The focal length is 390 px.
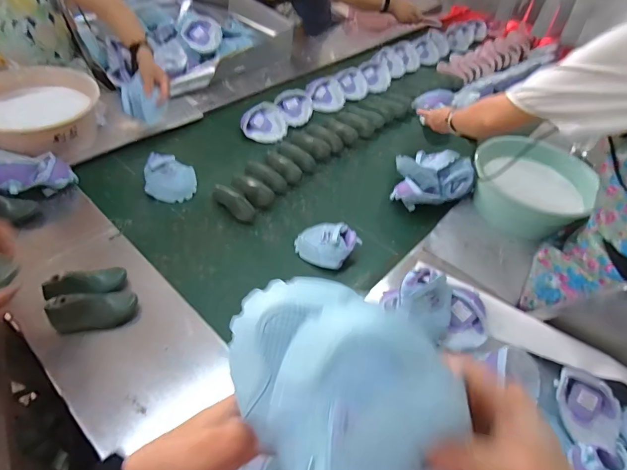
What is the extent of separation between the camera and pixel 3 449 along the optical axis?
52.4 cm

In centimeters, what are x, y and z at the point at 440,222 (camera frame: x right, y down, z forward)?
(32.5, -3.1, 98.4)

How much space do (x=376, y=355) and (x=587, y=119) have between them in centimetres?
68.9

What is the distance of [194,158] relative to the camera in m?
1.138

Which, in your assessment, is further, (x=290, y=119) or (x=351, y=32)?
(x=351, y=32)

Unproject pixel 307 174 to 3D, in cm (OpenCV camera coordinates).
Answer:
(-1.7, -17.1, 109.5)

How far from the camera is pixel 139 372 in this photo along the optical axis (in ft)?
2.180

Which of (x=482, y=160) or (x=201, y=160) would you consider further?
(x=201, y=160)

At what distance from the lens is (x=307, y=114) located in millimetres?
1265

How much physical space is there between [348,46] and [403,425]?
196.0 cm

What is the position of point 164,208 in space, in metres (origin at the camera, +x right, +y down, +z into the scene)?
(-0.374, -0.067, 0.970)

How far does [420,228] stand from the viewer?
1013 mm

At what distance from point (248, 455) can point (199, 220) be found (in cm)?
71.4

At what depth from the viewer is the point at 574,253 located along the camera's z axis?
85.1cm

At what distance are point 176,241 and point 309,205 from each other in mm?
347

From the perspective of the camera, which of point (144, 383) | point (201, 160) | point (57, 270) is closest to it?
point (144, 383)

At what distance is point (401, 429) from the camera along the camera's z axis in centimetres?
21.5

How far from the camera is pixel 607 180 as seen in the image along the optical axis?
0.750 metres

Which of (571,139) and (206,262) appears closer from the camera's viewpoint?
(206,262)

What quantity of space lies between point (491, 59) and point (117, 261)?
168.1 cm

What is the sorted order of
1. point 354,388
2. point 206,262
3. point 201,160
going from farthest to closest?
point 201,160, point 206,262, point 354,388

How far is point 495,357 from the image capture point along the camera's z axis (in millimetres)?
650

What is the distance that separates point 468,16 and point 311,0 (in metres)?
0.940
